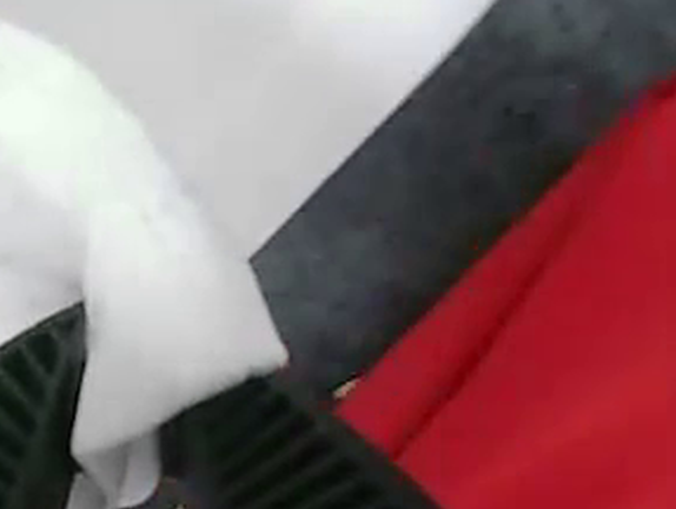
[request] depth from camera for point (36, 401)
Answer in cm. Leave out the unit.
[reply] 11.0
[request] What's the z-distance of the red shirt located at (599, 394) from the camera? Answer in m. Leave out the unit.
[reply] 0.182
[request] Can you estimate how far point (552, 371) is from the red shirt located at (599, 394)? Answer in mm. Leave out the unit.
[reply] 9
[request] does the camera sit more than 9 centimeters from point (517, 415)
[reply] Yes.
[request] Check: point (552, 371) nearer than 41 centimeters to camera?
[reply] Yes.
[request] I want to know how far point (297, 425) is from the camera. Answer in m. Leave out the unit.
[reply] 0.108
